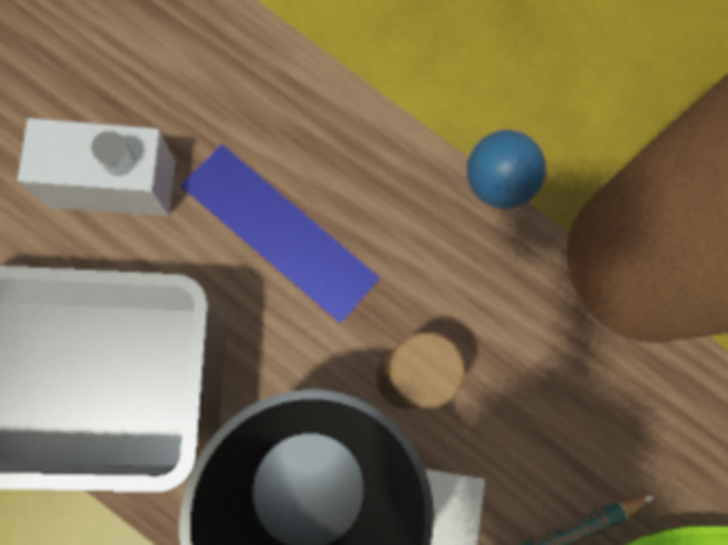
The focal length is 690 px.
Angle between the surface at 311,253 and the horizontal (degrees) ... 0
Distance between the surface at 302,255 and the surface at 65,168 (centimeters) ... 12
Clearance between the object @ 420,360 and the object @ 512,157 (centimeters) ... 8
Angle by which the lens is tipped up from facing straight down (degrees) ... 13
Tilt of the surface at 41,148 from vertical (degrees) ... 90
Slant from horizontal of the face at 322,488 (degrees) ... 0
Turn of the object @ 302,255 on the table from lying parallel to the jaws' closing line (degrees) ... 41
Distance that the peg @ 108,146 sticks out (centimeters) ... 2
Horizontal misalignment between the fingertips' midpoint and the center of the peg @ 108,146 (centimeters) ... 19
